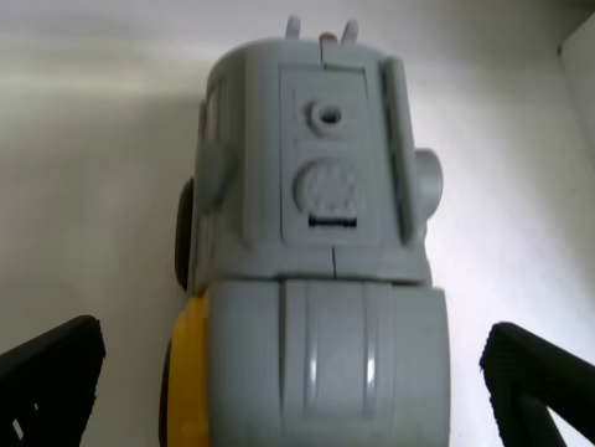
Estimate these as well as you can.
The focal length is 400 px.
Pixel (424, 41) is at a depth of 17.7 centimetres.
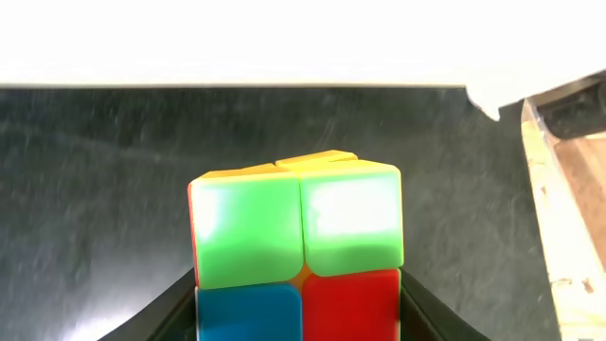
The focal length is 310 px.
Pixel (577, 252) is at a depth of 32.2 centimetres.
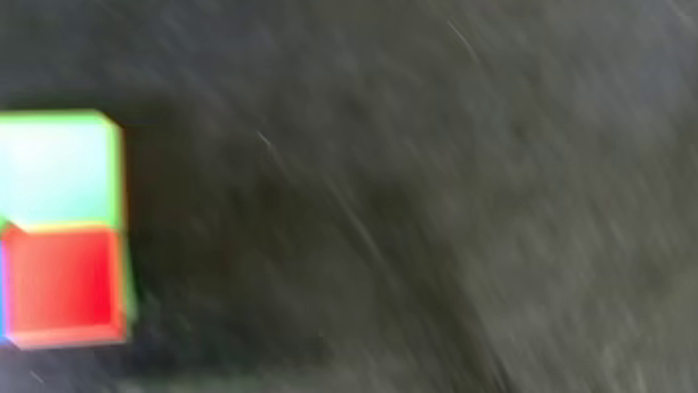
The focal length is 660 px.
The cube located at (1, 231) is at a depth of 13.2 centimetres.
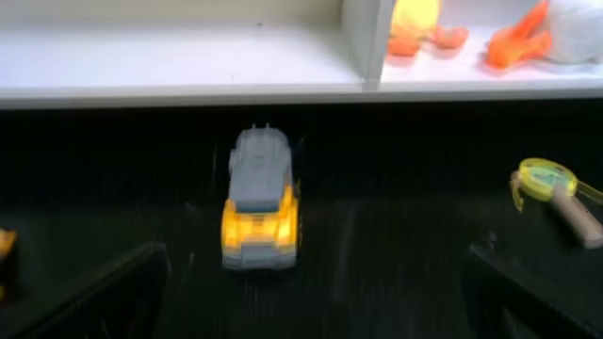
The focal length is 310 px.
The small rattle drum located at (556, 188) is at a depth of 29.4 centimetres.
